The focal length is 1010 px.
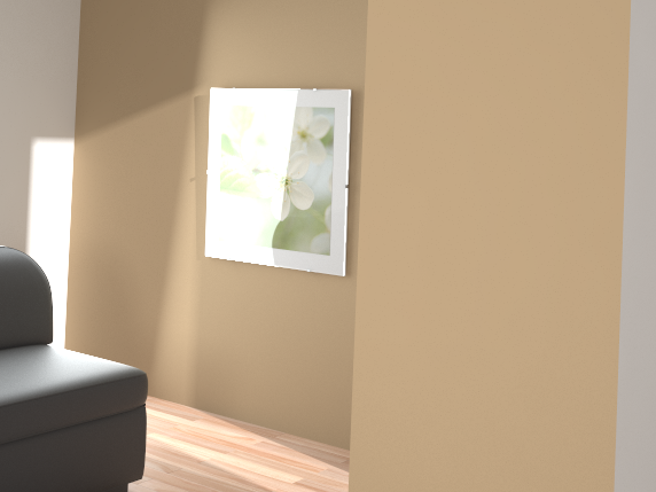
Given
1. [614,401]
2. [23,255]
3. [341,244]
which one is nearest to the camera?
[614,401]

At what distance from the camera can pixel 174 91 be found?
501 cm

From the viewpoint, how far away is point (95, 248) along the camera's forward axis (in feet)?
17.7

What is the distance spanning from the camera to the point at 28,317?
4044mm

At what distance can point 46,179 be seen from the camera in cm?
533

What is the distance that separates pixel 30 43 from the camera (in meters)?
5.13

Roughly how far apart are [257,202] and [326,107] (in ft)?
1.92

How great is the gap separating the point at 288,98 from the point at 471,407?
3.74 metres

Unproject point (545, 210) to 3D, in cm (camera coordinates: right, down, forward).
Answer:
(18, -3, 87)

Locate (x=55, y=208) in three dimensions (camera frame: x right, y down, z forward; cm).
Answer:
(-147, -20, 540)

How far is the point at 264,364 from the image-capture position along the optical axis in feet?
15.7

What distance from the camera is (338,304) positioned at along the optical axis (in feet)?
14.8

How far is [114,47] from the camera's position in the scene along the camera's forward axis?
5241mm

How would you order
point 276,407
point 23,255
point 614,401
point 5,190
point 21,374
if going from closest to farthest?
point 614,401, point 21,374, point 23,255, point 276,407, point 5,190

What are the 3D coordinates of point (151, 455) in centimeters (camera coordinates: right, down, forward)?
(-73, 86, 430)

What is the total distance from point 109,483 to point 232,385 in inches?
48.8

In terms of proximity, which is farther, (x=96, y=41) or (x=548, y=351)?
(x=96, y=41)

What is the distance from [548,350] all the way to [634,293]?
85 millimetres

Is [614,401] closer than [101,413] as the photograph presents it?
Yes

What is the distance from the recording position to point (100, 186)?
5354 mm

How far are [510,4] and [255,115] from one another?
3856 mm

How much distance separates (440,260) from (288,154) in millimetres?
3688

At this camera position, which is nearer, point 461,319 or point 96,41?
point 461,319
